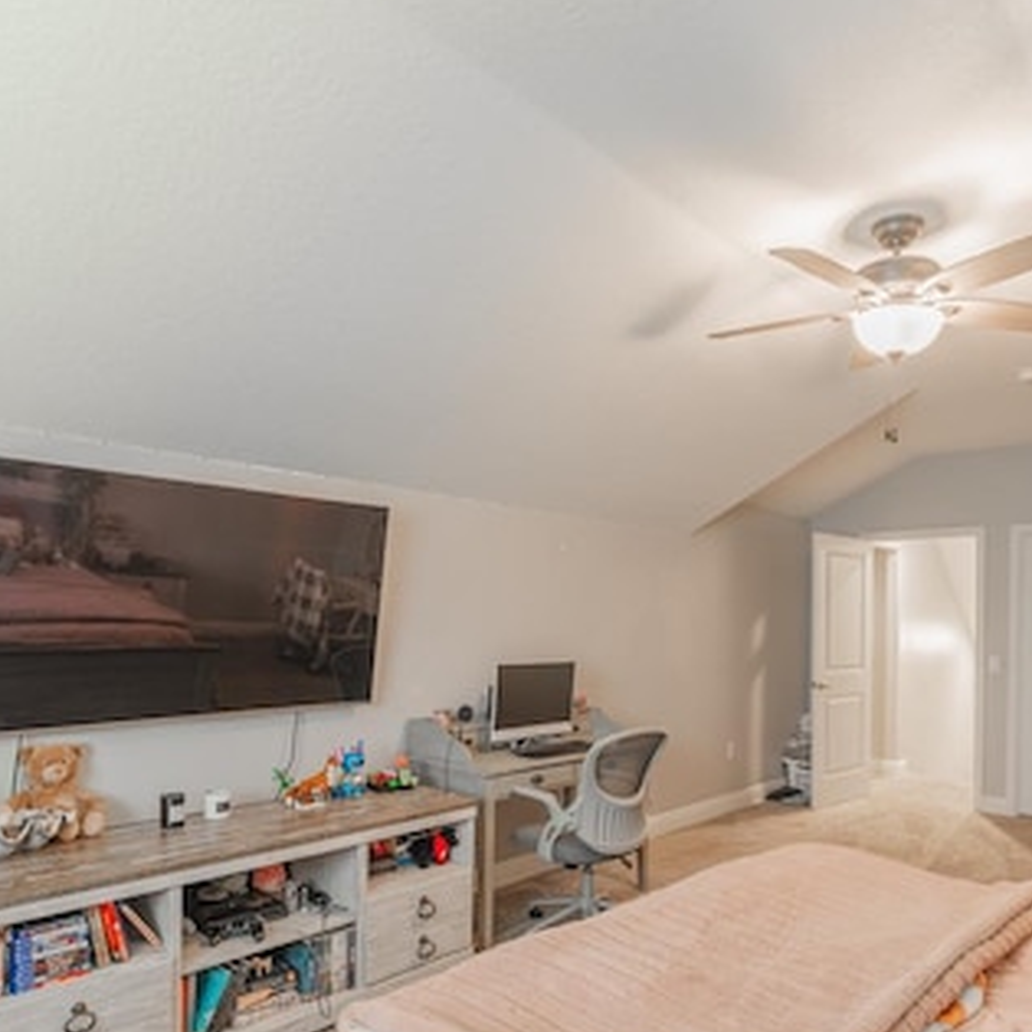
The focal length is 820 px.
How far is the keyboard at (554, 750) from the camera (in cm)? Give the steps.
Edges: (516, 752), (593, 742)
Physical size: about 38.7 cm
Apparent size = sqrt((593 - 516)^2 + (752 - 742)^2) = 78 px
Depth = focal length * physical size / apparent size = 820 * 38.7 / 78 = 406.8 cm
